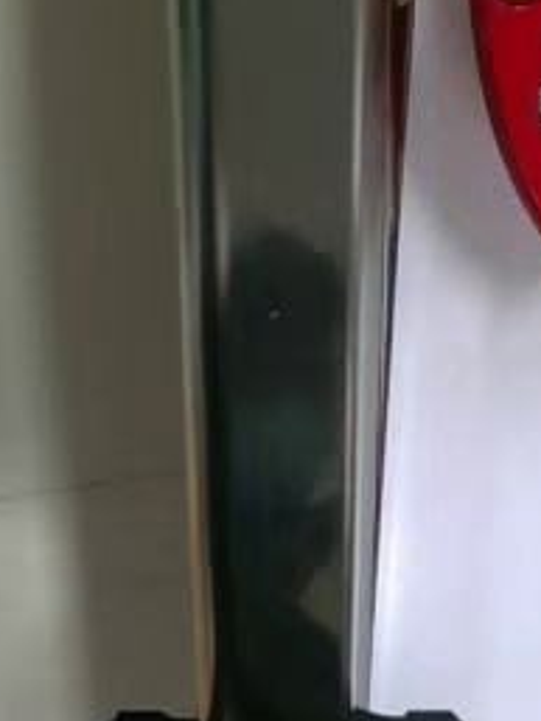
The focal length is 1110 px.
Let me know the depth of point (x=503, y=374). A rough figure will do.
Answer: It's 0.13 meters away.
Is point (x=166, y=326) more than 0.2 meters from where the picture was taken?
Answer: No.
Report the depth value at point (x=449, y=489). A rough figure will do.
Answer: Close to 0.14 meters.
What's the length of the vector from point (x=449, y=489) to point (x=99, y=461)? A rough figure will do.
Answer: It's about 0.04 meters.
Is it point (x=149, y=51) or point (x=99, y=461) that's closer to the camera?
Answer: Pretty sure it's point (x=149, y=51).
